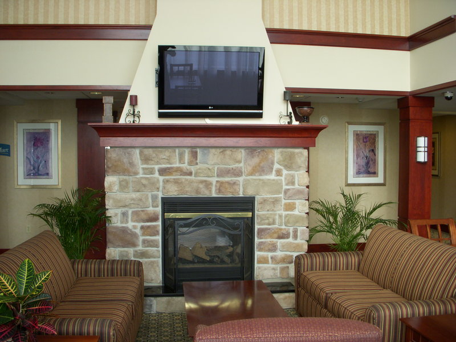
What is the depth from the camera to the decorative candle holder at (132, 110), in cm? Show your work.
Edges: (134, 94), (132, 123)
Actual size across the line of sight ≈ 30.0 cm
Size in pixels = sqrt((134 - 132)^2 + (123 - 94)^2) = 29 px
Focal length ≈ 500 px
Distance from the camera = focal length * actual size / size in pixels = 500 * 30.0 / 29 = 517.2 cm
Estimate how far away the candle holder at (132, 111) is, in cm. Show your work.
Edges: (134, 94), (132, 123)
Actual size across the line of sight ≈ 30.0 cm
Size in pixels = sqrt((134 - 132)^2 + (123 - 94)^2) = 29 px
Distance from the camera = focal length * actual size / size in pixels = 500 * 30.0 / 29 = 517.2 cm
